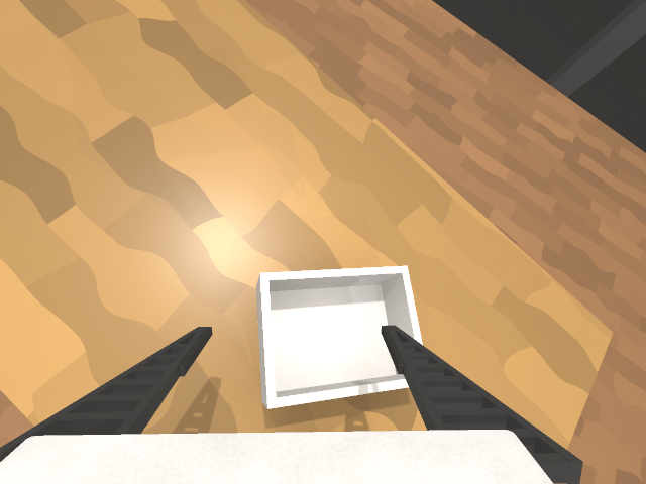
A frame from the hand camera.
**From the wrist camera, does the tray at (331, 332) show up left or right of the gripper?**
Right

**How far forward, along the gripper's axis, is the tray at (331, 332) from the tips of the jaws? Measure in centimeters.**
7.2 centimeters

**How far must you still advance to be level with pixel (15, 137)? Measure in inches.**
3.8 inches

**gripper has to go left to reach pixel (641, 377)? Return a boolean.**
False

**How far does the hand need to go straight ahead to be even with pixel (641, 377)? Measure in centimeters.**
11.2 centimeters

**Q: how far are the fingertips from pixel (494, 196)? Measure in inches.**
10.2 inches

